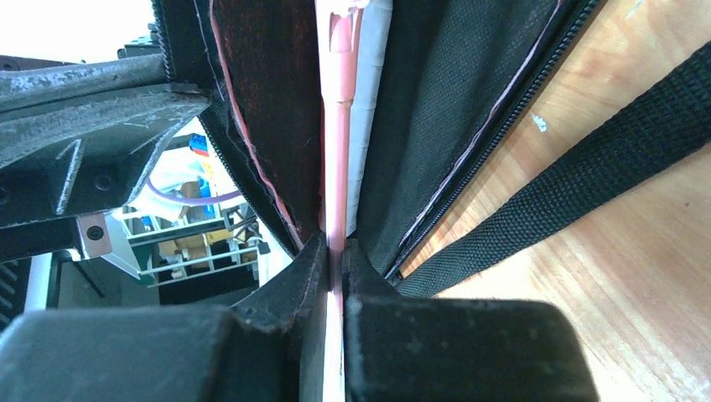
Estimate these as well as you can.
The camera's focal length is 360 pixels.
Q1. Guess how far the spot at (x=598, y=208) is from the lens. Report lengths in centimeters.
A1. Looks like 10 cm.

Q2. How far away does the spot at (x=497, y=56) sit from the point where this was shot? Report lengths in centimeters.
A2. Its depth is about 12 cm.

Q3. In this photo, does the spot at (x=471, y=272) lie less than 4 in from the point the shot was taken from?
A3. no

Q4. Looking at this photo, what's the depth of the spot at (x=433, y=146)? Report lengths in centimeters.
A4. 16 cm.

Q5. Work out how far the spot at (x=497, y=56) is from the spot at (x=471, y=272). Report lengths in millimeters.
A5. Somewhere around 89 mm.

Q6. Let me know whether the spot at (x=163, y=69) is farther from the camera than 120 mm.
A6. no

